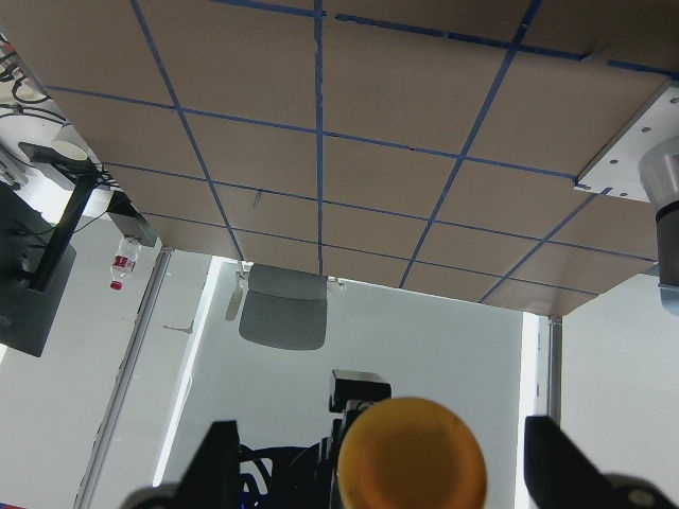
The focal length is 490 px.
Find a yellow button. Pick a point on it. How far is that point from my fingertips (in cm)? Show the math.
Where the fingertips would meet: at (377, 432), depth ~ 16.0 cm
Yellow button: at (411, 455), depth ~ 13.2 cm
Forward = object depth - fingertip depth = 13.2 - 16.0 = -2.8 cm
Right of the fingertips ~ 0.7 cm
Down from the fingertips ~ -0.4 cm
Straight-line distance = sqrt(forward**2 + right**2 + down**2) = sqrt((-2.8)**2 + 0.7**2 + (-0.4)**2) = 2.9 cm
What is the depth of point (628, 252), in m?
1.019
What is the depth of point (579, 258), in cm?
107.8
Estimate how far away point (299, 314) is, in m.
2.268
